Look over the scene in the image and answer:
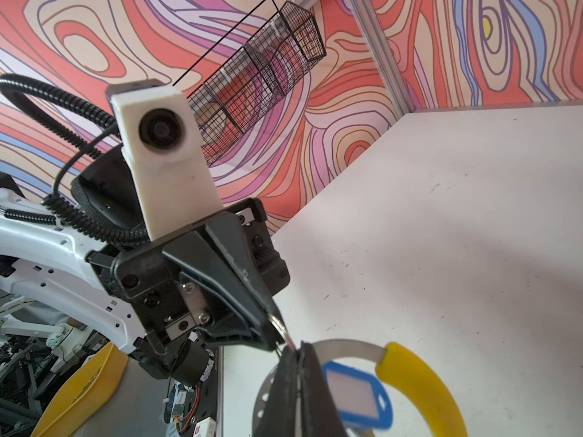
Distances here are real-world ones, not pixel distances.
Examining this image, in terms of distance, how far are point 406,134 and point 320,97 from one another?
9.87 inches

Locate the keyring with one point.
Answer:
[424,380]

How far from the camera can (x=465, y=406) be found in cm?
22.0

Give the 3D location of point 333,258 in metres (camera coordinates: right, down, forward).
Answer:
(0.082, 0.073, 0.474)

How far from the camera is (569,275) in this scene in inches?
9.28

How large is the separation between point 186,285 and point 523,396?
282 mm

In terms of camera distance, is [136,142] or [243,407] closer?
[136,142]

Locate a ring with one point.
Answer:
[280,325]

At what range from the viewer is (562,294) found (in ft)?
0.752

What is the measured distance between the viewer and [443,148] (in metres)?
0.492

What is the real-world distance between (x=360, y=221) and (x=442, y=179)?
163mm

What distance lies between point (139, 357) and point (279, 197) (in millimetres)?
486

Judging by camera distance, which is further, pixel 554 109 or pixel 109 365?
pixel 109 365

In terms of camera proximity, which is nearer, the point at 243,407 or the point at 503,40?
the point at 243,407

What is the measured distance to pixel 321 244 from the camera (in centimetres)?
53.3

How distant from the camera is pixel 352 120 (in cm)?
72.3

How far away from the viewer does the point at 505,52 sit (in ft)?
1.427

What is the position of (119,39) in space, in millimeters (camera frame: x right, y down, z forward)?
(-375, -368, 537)

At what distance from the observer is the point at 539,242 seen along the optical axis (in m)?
0.271
